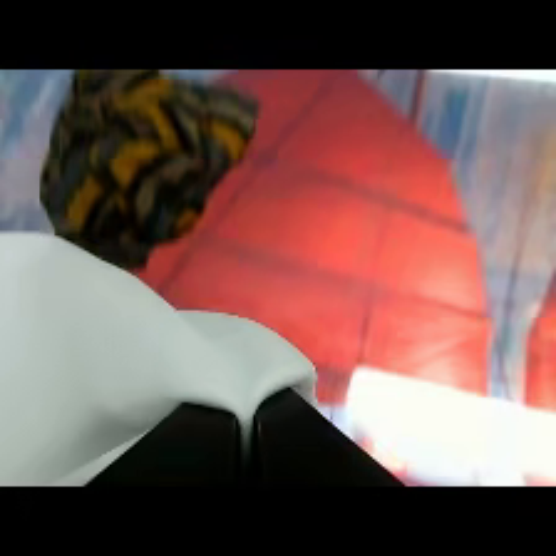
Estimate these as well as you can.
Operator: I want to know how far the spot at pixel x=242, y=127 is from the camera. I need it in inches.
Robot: About 27.6 in.
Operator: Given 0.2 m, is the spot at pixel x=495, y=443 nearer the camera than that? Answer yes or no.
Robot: no
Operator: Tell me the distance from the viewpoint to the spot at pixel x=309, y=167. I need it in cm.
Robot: It's about 71.4 cm away.
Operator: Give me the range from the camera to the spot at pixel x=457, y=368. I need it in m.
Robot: That's 0.585 m.
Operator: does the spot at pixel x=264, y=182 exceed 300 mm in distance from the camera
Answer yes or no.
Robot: yes
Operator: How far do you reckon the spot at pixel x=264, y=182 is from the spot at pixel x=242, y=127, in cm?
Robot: They're about 7.1 cm apart.
